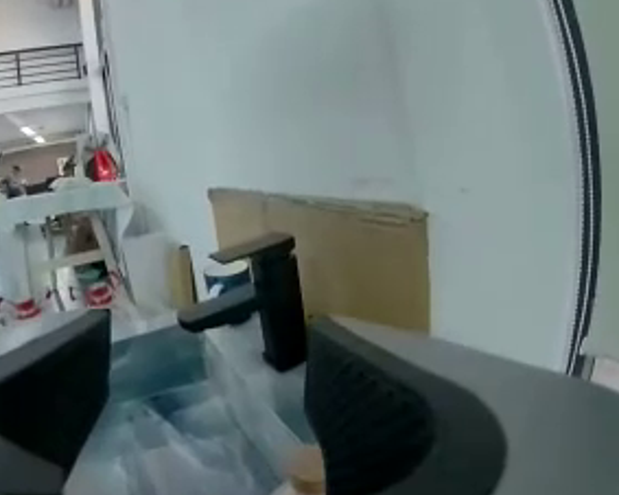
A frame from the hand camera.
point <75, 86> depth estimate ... 4.709 m
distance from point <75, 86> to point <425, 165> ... 6.964 m
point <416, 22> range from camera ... 0.262 m
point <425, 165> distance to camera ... 0.316 m
